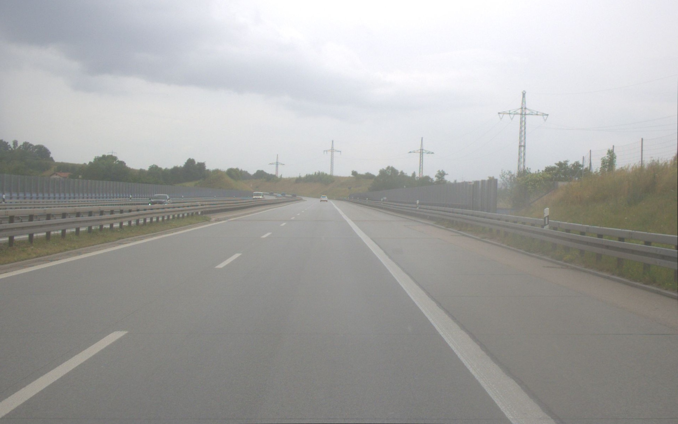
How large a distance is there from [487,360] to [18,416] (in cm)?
459

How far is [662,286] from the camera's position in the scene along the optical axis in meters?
20.8

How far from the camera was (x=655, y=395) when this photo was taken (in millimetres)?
9351

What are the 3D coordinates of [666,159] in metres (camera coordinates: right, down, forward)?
(10.72, -1.55, 39.30)

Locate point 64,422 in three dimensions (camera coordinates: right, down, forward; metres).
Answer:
(-1.78, 1.40, 7.93)

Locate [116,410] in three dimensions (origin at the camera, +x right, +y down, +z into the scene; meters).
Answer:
(-1.55, 1.42, 8.54)

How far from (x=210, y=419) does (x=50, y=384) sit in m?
1.97

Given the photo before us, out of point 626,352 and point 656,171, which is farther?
point 656,171

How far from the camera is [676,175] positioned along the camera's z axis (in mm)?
34168

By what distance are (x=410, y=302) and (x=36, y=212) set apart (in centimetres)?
1695

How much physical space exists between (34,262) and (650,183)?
62.6ft

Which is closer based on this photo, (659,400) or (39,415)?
(39,415)

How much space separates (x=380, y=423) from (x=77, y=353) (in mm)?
4341

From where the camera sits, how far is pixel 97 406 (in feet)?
28.3

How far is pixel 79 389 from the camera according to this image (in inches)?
370

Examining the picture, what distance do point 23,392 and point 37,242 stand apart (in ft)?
77.6

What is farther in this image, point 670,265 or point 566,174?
point 566,174

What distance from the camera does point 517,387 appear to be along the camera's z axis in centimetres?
958

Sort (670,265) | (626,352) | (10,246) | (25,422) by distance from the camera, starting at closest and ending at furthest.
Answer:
(25,422) < (626,352) < (670,265) < (10,246)

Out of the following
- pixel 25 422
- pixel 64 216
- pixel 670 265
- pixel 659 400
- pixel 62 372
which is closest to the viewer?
pixel 25 422

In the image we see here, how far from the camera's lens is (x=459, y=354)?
11605 mm

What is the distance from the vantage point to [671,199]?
3133 centimetres

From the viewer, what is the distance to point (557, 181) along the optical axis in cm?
5576
